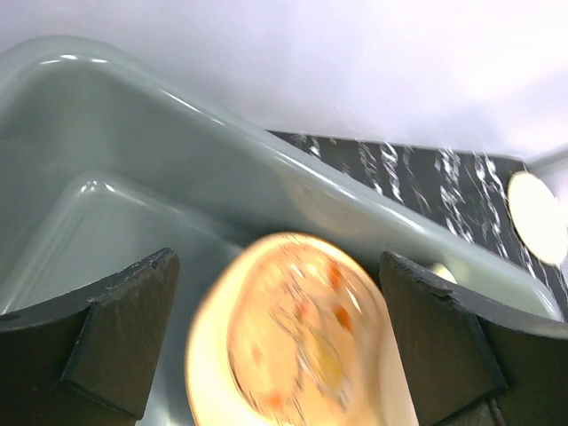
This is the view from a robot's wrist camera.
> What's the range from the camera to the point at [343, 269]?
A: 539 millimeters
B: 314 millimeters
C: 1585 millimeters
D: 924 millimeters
B
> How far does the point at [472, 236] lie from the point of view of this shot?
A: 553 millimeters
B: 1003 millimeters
A
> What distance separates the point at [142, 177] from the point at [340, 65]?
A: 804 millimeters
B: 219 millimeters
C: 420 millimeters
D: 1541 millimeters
B
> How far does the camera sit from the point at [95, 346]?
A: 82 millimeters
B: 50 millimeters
A
